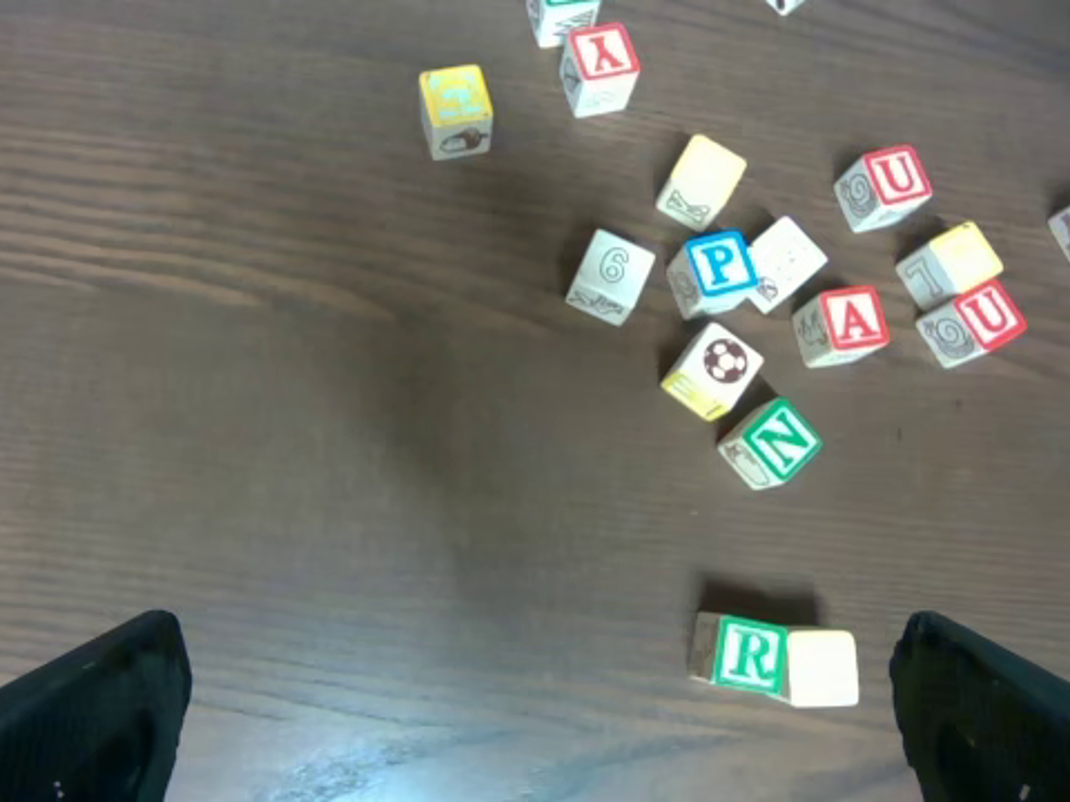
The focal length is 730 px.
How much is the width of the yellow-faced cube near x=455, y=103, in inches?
1.3 in
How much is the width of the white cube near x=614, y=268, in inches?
1.2 in
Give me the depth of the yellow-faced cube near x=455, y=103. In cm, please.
34.0 cm
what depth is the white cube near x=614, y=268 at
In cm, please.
33.2 cm
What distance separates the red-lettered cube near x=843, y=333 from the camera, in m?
0.338 m
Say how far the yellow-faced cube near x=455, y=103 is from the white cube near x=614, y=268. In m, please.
0.109 m
